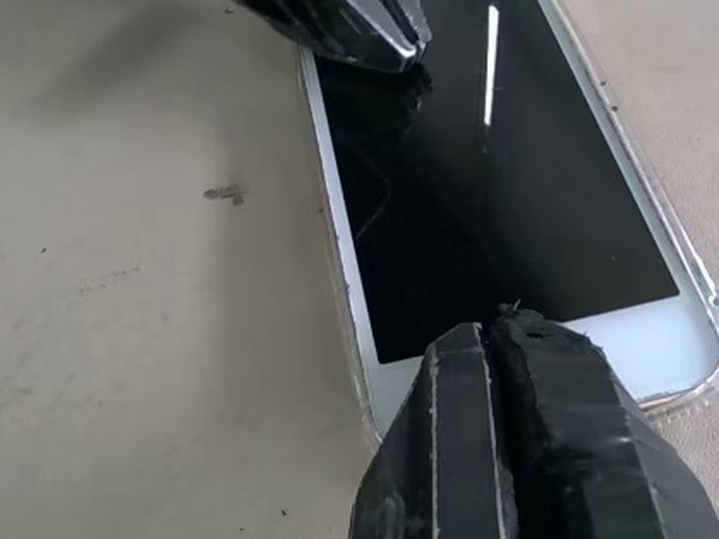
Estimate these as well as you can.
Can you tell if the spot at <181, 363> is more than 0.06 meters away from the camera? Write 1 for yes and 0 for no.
1

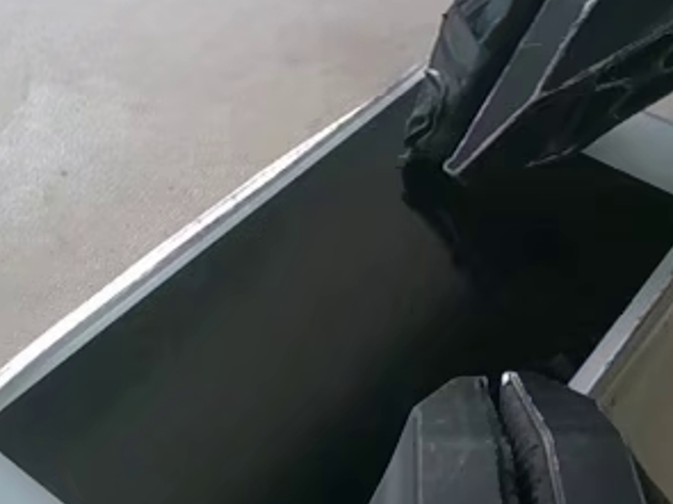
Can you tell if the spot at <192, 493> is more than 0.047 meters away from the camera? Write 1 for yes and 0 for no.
1

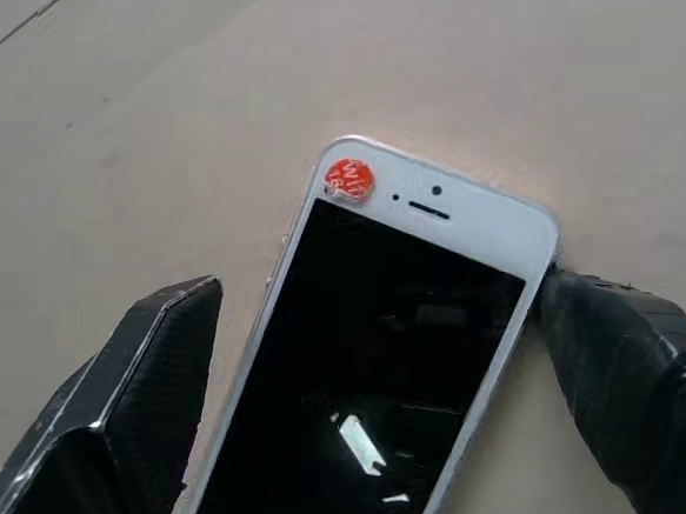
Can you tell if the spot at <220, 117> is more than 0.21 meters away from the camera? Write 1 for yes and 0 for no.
0

